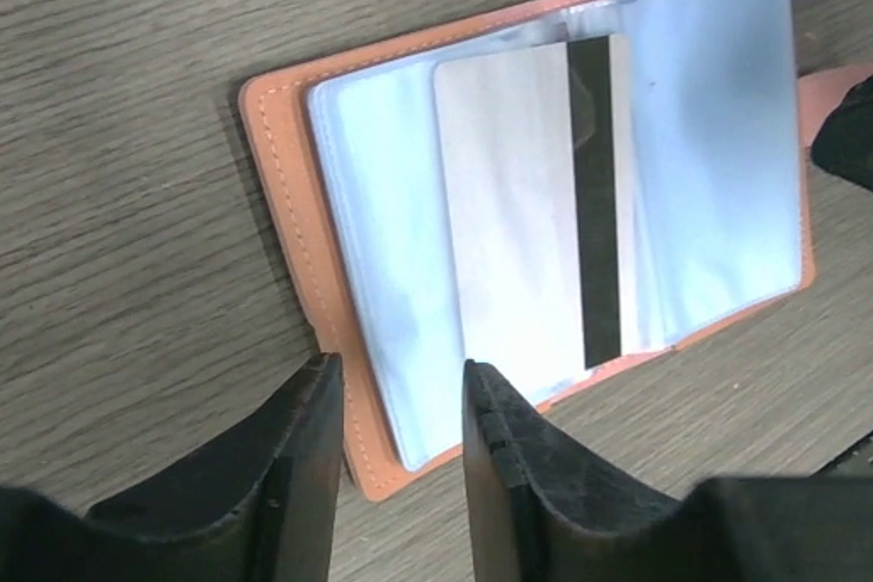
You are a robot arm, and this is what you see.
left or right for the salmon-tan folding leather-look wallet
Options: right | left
left
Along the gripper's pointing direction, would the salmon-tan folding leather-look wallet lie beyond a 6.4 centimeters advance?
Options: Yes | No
No
